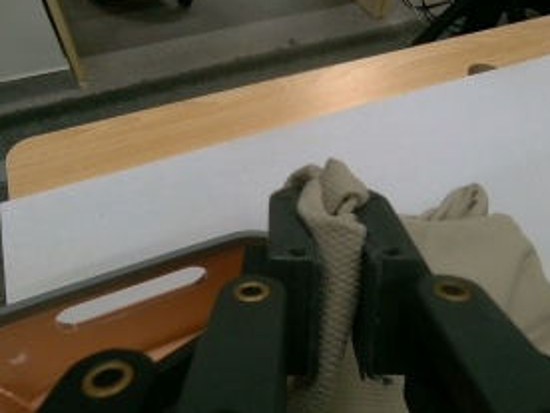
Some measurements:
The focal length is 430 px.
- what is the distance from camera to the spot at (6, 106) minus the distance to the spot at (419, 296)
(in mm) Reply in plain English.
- Measured from the camera, the spot at (6, 106) sits behind the spot at (419, 296) by 1207mm.
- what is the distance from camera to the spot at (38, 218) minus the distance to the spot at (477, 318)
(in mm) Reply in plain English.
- Measured from the camera, the spot at (38, 218) sits behind the spot at (477, 318) by 283mm.
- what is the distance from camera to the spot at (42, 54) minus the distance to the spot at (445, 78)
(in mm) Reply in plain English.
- Measured from the camera, the spot at (42, 54) sits behind the spot at (445, 78) by 745mm.
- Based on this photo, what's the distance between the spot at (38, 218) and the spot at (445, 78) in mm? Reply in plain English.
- Going straight from the spot at (38, 218) to the spot at (445, 78) covers 467mm.
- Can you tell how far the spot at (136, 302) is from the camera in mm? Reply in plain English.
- The spot at (136, 302) is at a depth of 257mm.
